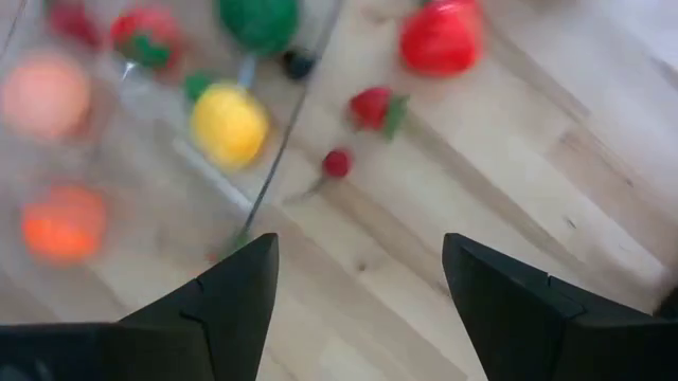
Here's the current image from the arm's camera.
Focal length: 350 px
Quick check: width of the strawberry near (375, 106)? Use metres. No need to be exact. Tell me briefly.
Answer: I'd estimate 0.04 m.
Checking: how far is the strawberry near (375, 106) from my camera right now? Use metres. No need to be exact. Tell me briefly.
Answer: 0.26 m or so.
